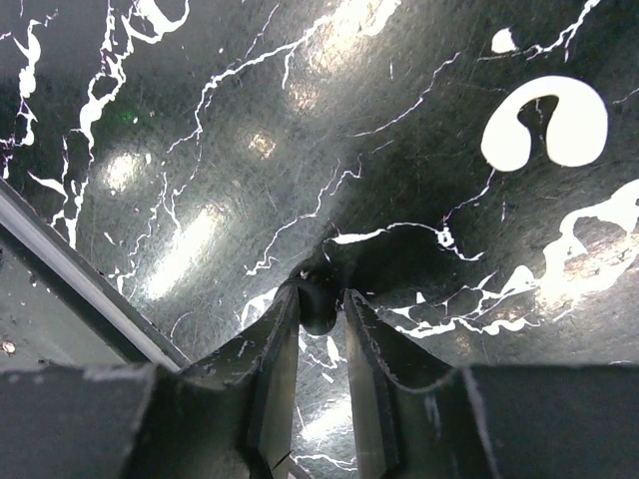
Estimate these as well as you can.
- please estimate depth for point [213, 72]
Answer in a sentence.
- Relative to the camera, point [213, 72] sits at a depth of 133 millimetres.
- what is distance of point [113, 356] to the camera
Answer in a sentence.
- The range from the camera to point [113, 356] is 232 millimetres.
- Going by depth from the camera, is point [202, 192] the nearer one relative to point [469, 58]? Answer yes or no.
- no
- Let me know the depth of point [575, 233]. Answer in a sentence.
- The distance from the camera to point [575, 233] is 113 millimetres.
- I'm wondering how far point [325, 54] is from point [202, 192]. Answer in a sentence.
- The straight-line distance between point [202, 192] and point [325, 54] is 73 millimetres.
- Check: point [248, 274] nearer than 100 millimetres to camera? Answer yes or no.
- no
